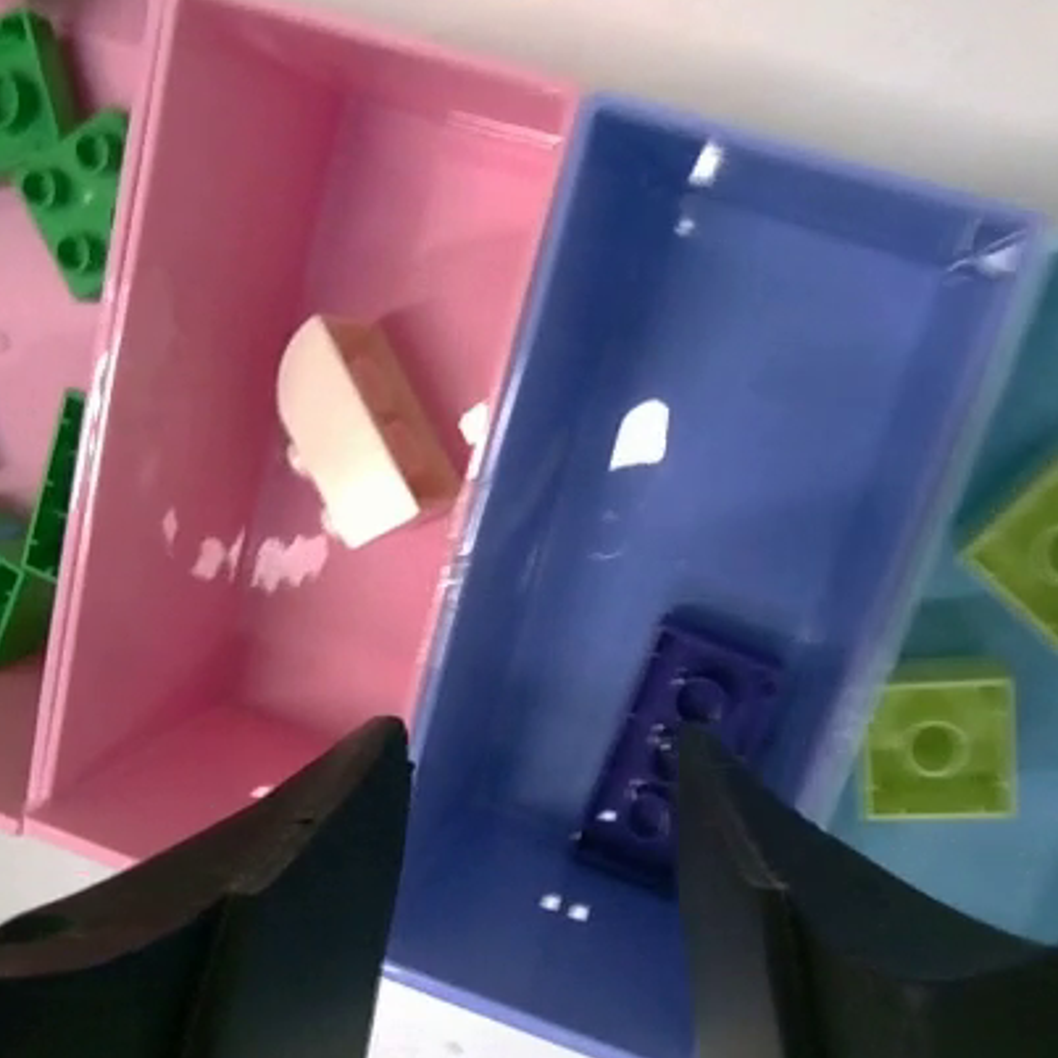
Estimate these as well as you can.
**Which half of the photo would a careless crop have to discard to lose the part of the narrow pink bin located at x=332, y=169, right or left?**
Left

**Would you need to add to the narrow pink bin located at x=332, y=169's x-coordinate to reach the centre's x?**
Yes

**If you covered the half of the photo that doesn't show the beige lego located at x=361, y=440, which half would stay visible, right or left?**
Left

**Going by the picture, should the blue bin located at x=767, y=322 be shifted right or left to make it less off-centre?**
Left

